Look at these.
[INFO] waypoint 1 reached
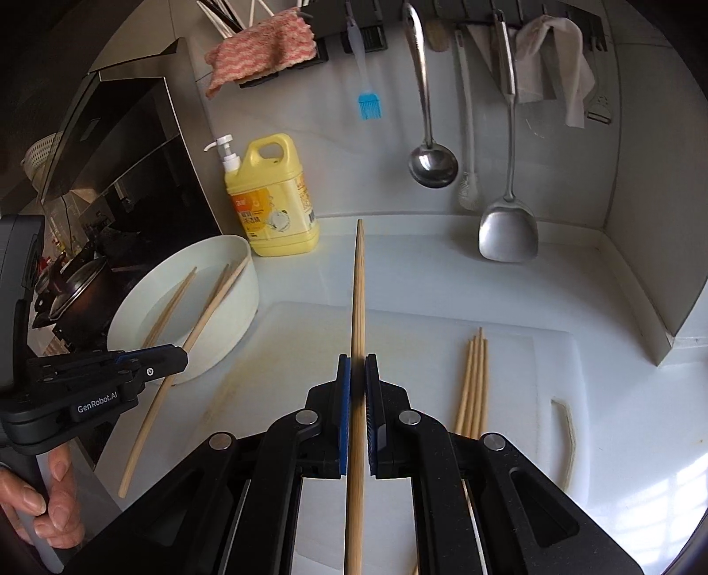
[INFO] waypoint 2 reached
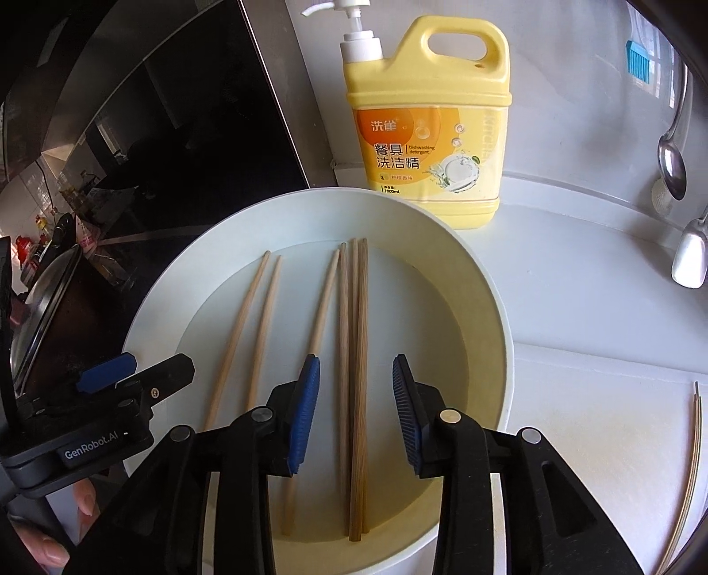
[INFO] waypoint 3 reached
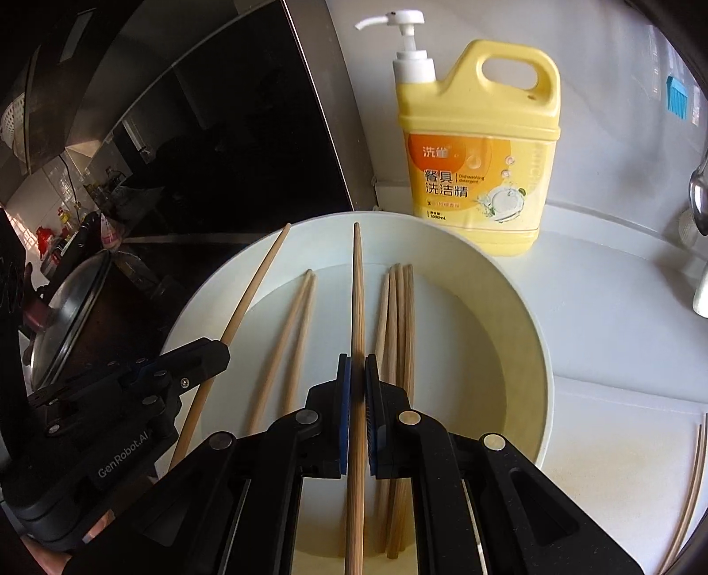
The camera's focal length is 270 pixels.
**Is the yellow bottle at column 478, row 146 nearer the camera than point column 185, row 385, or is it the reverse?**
point column 185, row 385

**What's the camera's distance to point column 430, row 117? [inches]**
6.5 inches

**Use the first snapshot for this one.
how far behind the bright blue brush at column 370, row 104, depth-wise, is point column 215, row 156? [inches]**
6.1 inches

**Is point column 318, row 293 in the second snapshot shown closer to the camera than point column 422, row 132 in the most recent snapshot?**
nope

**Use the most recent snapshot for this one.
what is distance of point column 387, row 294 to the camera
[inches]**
9.4 inches

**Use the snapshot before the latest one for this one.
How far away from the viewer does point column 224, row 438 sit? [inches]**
2.7 inches

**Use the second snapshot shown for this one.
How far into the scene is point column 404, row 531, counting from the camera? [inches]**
3.8 inches

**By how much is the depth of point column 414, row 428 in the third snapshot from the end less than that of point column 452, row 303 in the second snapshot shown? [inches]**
5.0 inches

